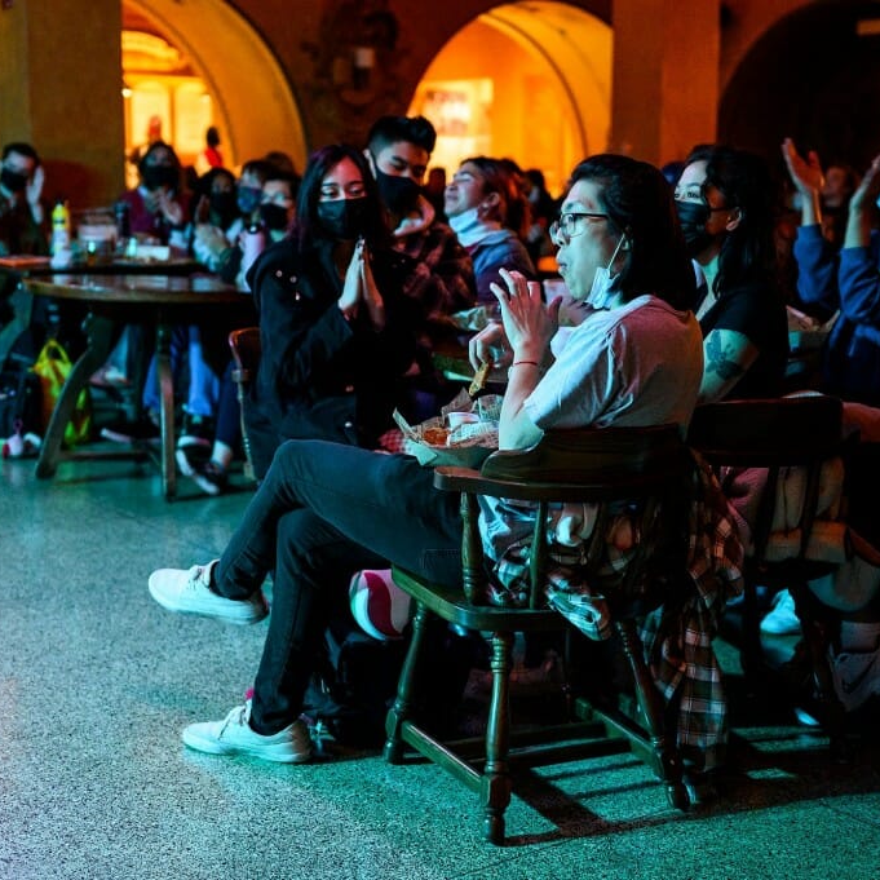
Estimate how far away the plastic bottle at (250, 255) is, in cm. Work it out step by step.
Opposite edges: (256, 223), (245, 291)
Physical span ≈ 28.2 cm
Apparent span = √((256 − 245)² + (291 − 223)²) = 69 px
Focal length ≈ 1420 px
Distance = focal length × physical span ÷ apparent span = 1420 × 28.2 ÷ 69 = 580.3 cm
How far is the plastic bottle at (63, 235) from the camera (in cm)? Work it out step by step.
Opposite edges: (61, 201), (61, 267)
Physical span ≈ 30.2 cm
Apparent span = 267 − 201 = 66 px
Distance = focal length × physical span ÷ apparent span = 1420 × 30.2 ÷ 66 = 649.8 cm
